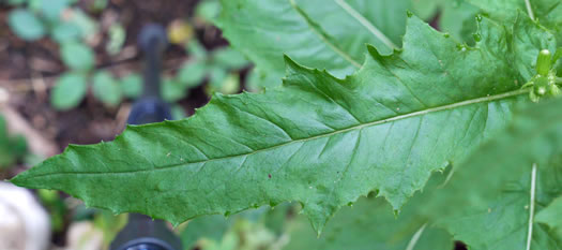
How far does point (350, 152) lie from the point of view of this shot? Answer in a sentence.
Point (350, 152) sits about 0.218 m away.

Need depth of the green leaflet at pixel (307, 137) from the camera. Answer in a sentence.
Its depth is about 0.218 m.

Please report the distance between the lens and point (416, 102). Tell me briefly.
0.220 m, roughly.

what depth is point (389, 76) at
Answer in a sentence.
The depth is 0.221 m.

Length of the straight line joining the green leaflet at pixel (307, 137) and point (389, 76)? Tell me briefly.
0.029 m

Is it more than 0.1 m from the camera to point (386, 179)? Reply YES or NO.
YES

